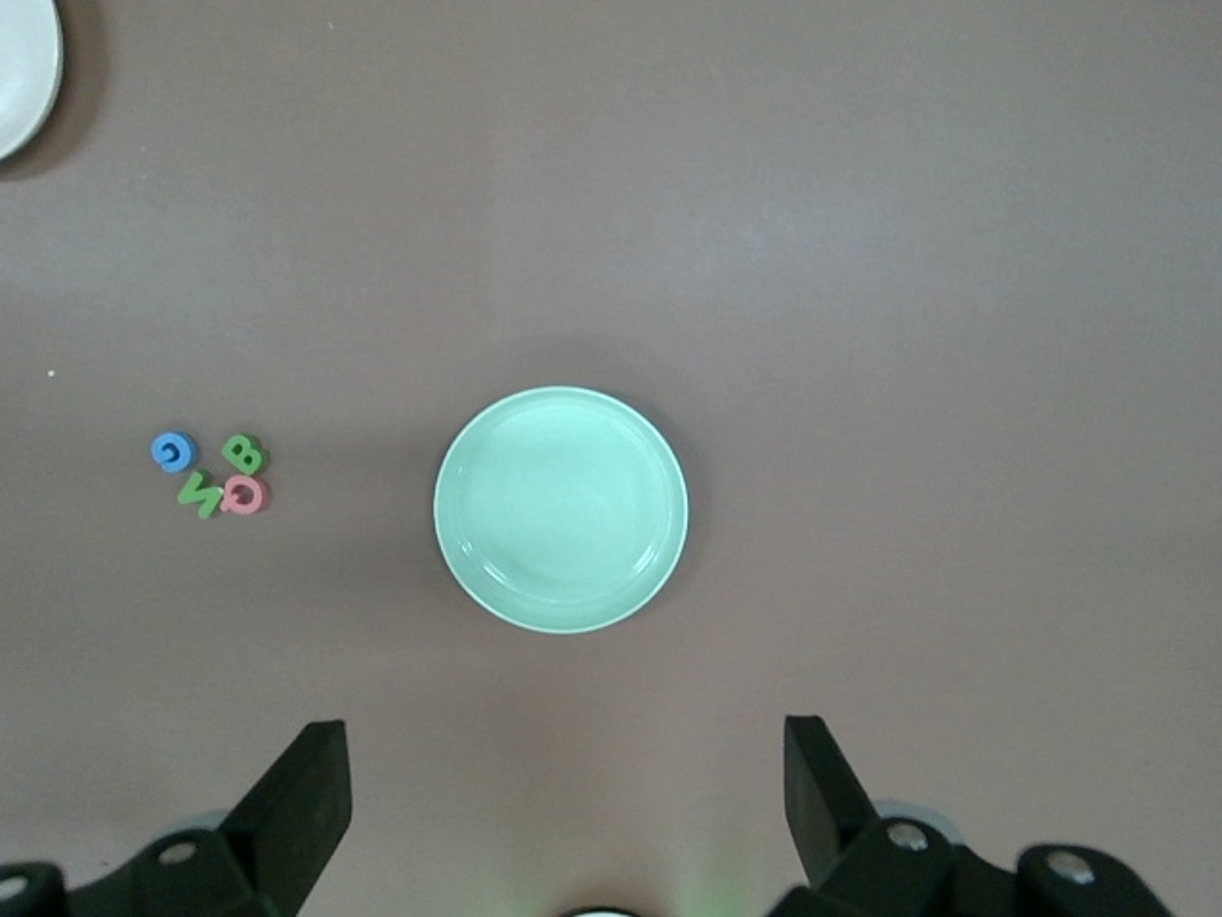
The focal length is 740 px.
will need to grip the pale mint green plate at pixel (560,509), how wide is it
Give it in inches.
around 7.8 inches
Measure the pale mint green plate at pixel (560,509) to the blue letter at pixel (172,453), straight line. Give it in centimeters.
around 31.7 centimeters
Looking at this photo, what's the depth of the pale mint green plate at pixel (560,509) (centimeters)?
around 59.7 centimeters
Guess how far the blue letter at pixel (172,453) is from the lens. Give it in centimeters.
around 59.3 centimeters
